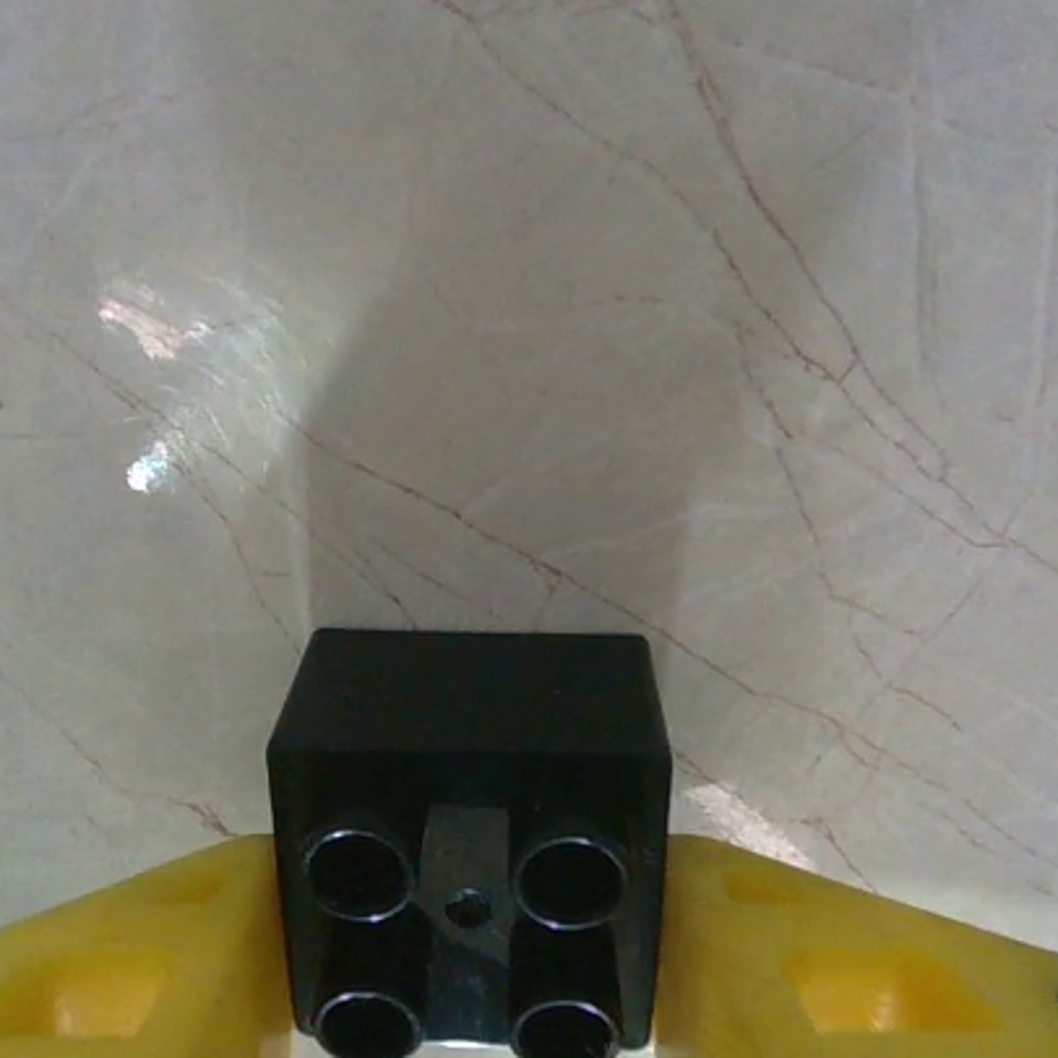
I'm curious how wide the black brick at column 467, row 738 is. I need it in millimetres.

Around 31mm across.

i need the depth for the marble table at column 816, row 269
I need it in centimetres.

8.2cm, roughly.

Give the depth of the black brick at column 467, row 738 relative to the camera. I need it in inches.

I'd estimate 3.1in.

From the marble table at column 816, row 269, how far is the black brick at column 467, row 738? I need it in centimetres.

4.6cm

